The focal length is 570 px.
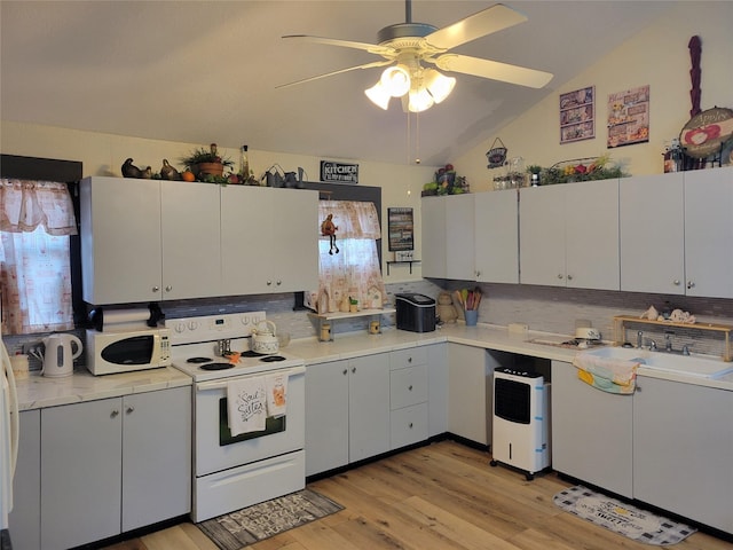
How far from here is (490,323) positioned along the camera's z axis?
488 centimetres

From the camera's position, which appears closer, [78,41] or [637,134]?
[78,41]

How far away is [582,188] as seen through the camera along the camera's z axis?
12.6 feet

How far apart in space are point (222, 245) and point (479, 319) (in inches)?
95.3

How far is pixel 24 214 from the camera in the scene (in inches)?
124

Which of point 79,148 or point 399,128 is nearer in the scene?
point 79,148

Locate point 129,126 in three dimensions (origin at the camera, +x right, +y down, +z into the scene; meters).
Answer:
(-1.41, -0.89, 3.41)

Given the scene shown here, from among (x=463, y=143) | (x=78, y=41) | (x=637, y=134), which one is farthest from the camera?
(x=463, y=143)

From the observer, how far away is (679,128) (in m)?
3.61

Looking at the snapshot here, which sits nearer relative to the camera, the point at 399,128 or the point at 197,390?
the point at 197,390

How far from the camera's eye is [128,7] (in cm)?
256

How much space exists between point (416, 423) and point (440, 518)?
3.39ft

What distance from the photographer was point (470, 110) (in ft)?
14.1

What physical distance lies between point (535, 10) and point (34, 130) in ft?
9.48

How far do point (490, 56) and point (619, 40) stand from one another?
3.21ft

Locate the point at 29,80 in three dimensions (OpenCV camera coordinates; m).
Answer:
(-1.70, -0.98, 2.87)

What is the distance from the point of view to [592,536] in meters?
3.02

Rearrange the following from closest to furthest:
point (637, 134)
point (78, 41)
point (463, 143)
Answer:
1. point (78, 41)
2. point (637, 134)
3. point (463, 143)

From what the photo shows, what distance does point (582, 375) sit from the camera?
11.5ft

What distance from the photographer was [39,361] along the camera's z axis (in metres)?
3.22

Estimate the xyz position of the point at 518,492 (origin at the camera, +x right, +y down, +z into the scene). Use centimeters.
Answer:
(95, 136, 357)

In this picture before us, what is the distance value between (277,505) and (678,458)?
2.27 meters

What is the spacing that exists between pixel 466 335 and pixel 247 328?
5.57 ft
